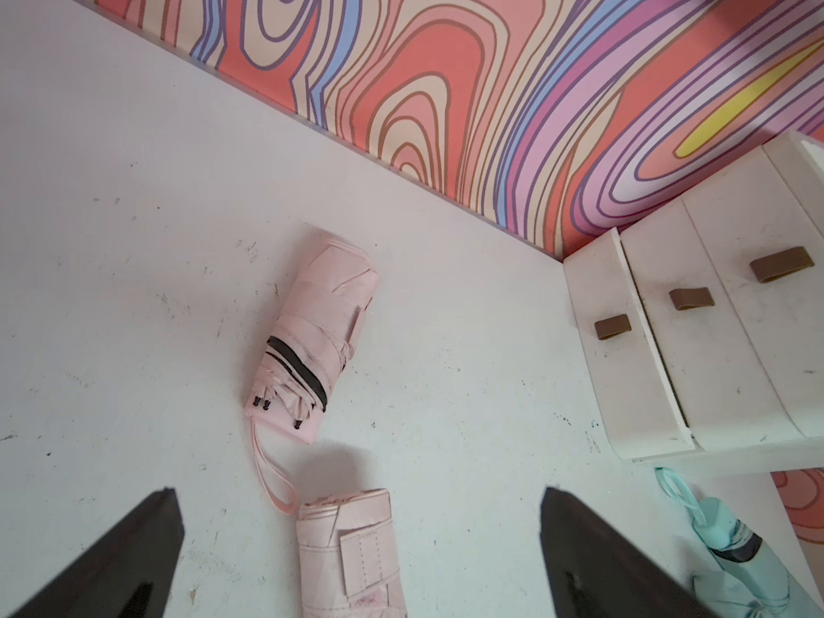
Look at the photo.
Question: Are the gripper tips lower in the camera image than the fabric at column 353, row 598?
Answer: no

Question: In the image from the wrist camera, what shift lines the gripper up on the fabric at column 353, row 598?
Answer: 0.003m to the left, 0.154m down

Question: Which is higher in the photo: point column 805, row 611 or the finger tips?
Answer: the finger tips

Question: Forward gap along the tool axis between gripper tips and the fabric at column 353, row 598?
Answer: 0.060m

